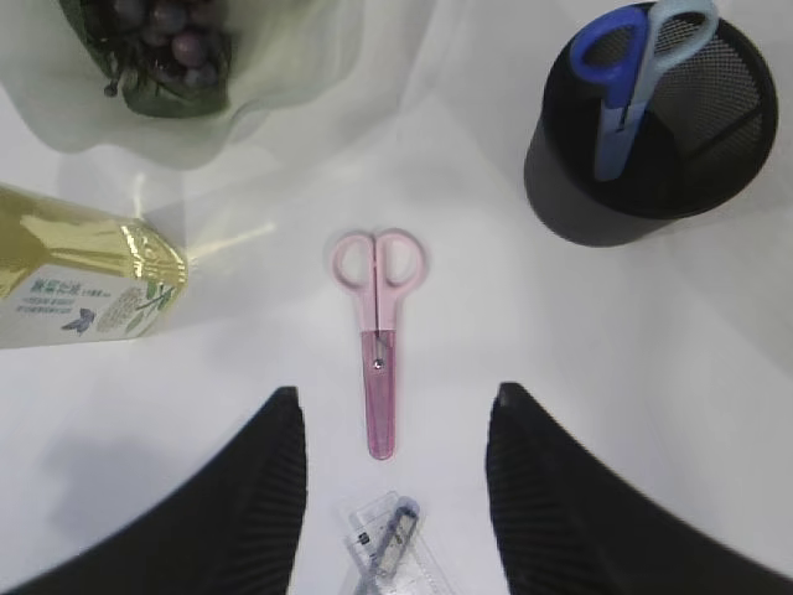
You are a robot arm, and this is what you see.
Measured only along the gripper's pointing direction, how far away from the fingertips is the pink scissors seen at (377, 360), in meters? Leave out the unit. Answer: 0.182
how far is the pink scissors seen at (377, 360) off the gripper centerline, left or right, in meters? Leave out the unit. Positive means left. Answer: 0.006
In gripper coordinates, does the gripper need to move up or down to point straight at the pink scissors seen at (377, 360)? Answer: down
